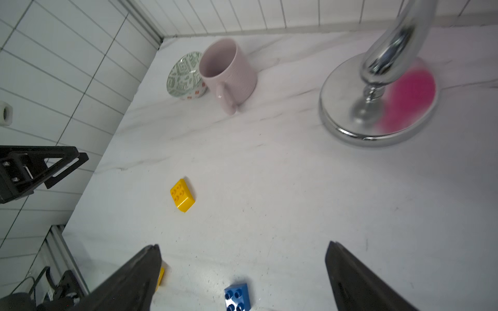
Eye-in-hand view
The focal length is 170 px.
1. how far ahead along the gripper direction is the yellow brick at (184, 200)
(Unit: centimetres) Answer in a sentence.
The gripper's remaining advance to be level with the yellow brick at (184, 200) is 21.4cm.
2. Estimate the camera's range to the small blue square plastic brick at (234, 296). (Unit: centimetres) Answer in a sentence.
Relative to the camera, the small blue square plastic brick at (234, 296) sits at a depth of 25.8cm.
3. what correction lines the end effector up with the small blue square plastic brick at (234, 296)? horizontal and vertical
(Unit: centimetres) Answer in a sentence.
The alignment correction needed for the small blue square plastic brick at (234, 296) in the gripper's own frame is 1.2cm to the left and 20.1cm down.
4. How far left or right should I steer the arm to line up with the yellow brick at (184, 200)? (Unit: centimetres) Answer in a sentence.
The left/right gap between the gripper fingers and the yellow brick at (184, 200) measures 11.8cm to the left.
